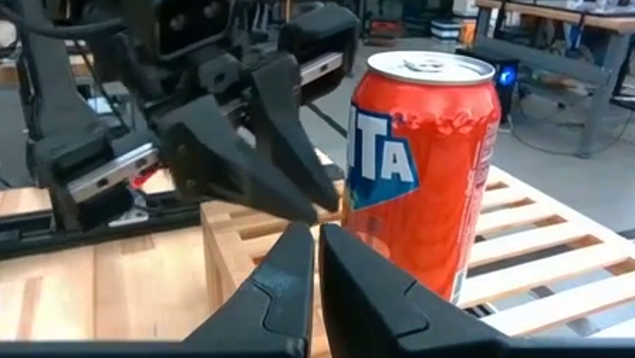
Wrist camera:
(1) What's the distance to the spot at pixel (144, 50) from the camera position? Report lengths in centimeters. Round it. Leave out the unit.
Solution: 23
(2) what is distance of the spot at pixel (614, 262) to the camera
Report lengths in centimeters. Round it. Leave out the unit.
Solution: 30
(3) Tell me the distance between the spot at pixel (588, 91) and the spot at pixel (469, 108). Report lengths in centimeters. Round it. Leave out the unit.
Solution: 370
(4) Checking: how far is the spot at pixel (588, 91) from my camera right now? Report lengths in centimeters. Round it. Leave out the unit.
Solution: 335
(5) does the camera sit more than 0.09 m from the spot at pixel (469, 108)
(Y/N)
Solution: Y.
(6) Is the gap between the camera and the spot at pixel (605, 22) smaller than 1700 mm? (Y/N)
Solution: N.
